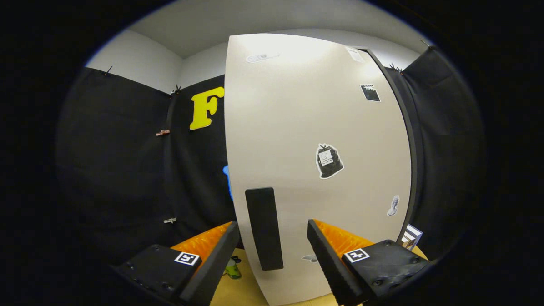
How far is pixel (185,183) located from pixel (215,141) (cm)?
Somewhere around 33.4 cm.

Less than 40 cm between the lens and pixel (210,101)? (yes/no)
no

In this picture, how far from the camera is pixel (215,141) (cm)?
75.7 cm from the camera.

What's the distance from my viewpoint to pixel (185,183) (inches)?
Looks like 29.3 in.

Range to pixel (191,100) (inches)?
Pixel (191,100) sits about 32.8 in away.

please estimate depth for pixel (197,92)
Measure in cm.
Around 83.5 cm.

